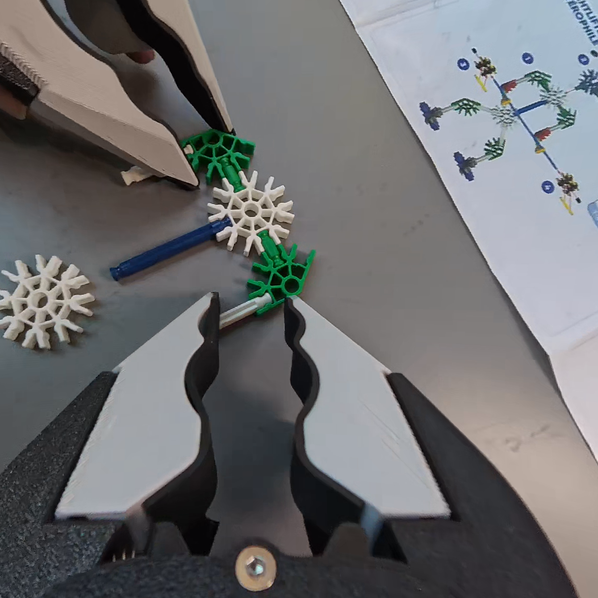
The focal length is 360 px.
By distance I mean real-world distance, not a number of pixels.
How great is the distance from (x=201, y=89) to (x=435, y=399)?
16.3 centimetres

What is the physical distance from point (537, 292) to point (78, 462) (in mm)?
202

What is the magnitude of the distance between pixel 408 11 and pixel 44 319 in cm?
23.7

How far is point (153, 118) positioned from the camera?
0.135 m

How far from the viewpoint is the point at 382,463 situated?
7.1 cm

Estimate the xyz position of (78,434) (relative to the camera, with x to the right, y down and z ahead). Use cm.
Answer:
(-4.7, 2.9, 6.9)

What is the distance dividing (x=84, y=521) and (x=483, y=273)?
0.613ft

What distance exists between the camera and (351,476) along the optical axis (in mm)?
67

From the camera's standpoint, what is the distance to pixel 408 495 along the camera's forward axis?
6.5cm

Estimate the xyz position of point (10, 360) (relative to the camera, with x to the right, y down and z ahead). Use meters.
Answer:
(-0.115, 0.025, 0.129)

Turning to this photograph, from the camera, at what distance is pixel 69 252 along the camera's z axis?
145mm

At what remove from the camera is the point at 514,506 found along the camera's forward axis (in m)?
0.065

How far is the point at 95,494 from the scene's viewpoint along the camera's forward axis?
0.058m

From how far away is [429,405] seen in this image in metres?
0.088

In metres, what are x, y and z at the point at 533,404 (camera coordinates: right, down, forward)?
(0.105, 0.050, 0.173)

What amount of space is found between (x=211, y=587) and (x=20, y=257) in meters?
0.152

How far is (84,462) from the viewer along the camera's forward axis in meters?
0.063
